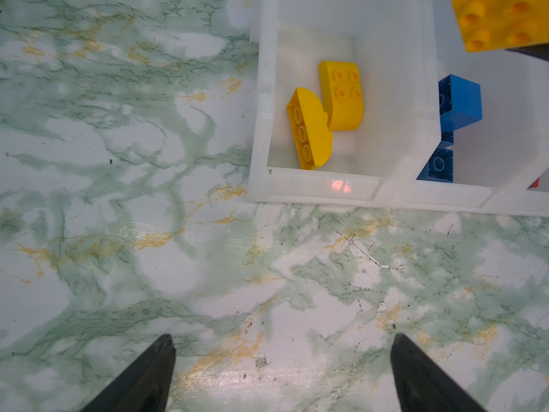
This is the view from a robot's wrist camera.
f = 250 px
Quick one: tapping the yellow brick located at column 498, row 23 to move it nearer the yellow lego located at column 343, row 105. right or left side, as seen in the image?
right
If the yellow brick located at column 498, row 23 got shoved toward the yellow lego located at column 343, row 105, would it move to the right from the camera's view?
no
